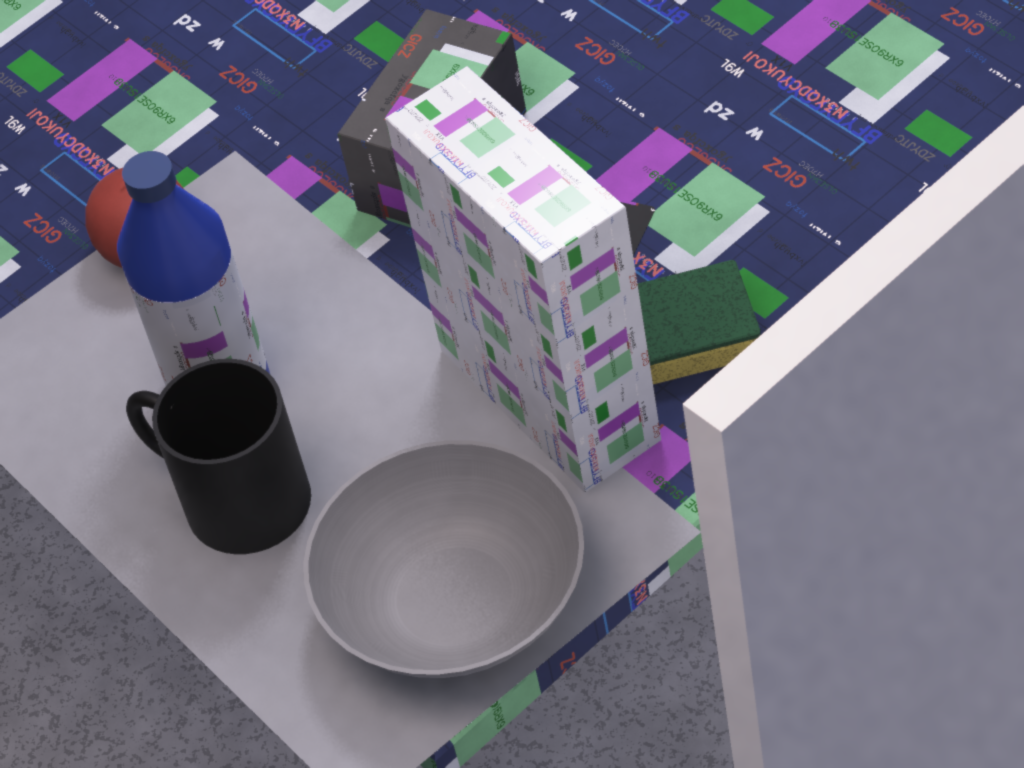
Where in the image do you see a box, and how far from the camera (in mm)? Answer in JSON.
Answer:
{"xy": [528, 276], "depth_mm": 1671}

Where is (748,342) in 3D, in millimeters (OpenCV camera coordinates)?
(148, -26, 1845)

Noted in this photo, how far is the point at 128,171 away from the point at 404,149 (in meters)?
0.165

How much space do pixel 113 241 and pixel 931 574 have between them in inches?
31.21

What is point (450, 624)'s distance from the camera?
1762 mm

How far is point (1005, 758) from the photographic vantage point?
149.3cm

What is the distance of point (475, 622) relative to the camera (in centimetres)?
176.0

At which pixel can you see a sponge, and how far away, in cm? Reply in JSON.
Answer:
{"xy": [696, 320], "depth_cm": 185.2}

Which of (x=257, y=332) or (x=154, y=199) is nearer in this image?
(x=154, y=199)

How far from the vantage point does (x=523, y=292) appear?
5.559 feet

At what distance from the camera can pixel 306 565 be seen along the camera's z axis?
5.734 feet

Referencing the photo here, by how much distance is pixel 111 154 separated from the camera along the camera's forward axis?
6.712 feet

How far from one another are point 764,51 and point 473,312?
0.355 meters

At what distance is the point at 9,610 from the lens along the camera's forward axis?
2.853 metres

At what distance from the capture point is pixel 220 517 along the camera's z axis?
178.9 centimetres

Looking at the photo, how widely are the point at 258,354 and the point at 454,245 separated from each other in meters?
0.185

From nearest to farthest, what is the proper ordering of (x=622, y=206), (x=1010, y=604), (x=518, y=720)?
(x=1010, y=604), (x=622, y=206), (x=518, y=720)

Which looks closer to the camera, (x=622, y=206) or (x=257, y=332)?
(x=622, y=206)

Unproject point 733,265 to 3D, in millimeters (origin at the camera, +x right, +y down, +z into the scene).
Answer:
(141, -76, 1876)
